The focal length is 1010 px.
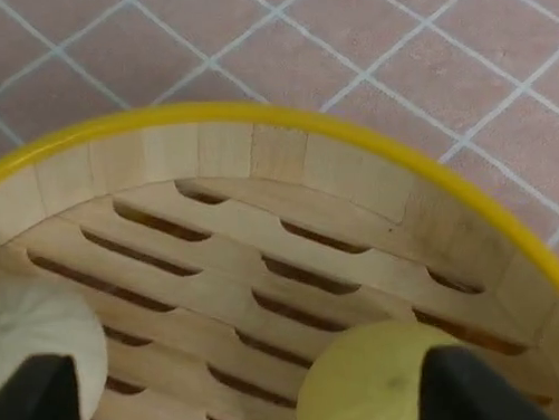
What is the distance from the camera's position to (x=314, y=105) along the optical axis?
1.316 ft

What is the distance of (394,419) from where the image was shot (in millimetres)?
267

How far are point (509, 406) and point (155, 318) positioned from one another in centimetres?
22.7

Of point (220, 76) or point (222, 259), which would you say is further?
point (220, 76)

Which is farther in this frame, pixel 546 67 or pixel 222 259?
pixel 546 67

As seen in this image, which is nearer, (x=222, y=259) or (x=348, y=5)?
(x=222, y=259)

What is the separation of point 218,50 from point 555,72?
0.448 feet

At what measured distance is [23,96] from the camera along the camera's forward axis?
39.6 cm

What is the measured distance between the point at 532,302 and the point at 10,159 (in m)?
0.161

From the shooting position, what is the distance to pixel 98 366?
0.950 ft

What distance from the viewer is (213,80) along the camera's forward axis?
406 millimetres

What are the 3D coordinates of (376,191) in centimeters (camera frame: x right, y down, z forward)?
(3.1, -0.6, 32.7)

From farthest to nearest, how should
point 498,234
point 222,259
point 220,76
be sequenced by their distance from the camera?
1. point 220,76
2. point 222,259
3. point 498,234

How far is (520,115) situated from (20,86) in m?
0.198

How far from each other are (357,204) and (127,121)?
3.17 inches

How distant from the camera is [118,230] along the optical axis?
0.335 meters

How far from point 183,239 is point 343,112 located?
0.320 ft

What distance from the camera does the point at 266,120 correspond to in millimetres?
321

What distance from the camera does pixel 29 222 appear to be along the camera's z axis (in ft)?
1.081

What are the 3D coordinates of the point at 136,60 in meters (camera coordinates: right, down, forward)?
(-0.058, -0.061, 0.409)

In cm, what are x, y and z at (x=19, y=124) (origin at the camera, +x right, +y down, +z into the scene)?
(-10.2, -3.3, 38.9)

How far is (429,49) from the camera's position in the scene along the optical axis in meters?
0.420

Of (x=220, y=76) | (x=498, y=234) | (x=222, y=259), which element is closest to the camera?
(x=498, y=234)
